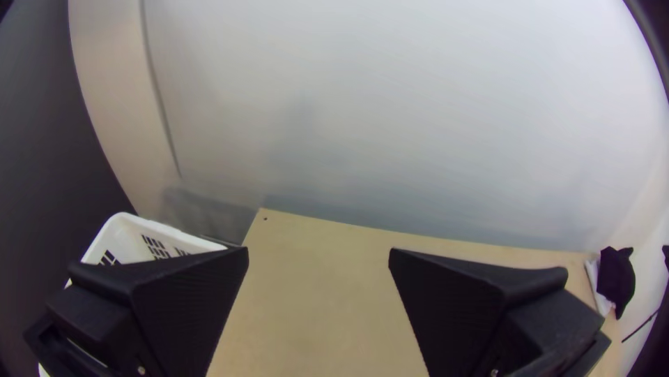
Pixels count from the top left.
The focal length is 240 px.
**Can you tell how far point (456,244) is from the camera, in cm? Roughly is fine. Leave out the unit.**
45

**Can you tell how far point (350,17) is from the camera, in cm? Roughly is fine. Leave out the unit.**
34

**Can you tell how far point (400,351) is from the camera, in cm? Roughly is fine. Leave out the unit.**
30

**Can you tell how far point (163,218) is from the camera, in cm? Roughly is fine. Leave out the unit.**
97

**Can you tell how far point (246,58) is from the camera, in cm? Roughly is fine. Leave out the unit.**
43

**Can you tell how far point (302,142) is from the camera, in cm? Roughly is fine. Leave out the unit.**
54

